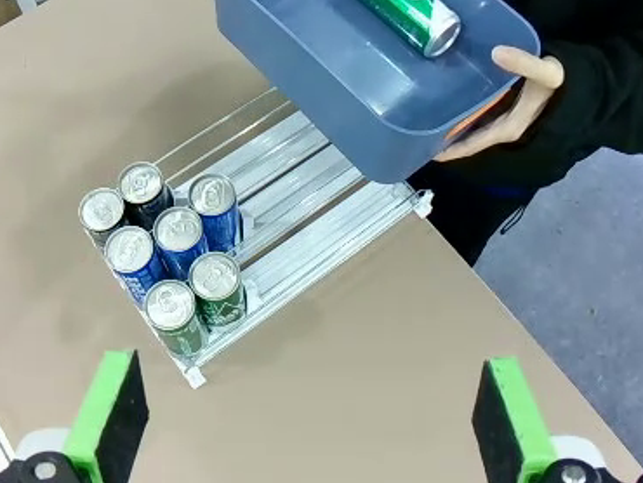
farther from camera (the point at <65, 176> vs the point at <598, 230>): The point at <598, 230>.
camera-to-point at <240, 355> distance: 72.9 cm.
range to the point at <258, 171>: 82.6 cm.
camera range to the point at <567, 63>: 52.9 cm.
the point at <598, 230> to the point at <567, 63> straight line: 149.3 cm.
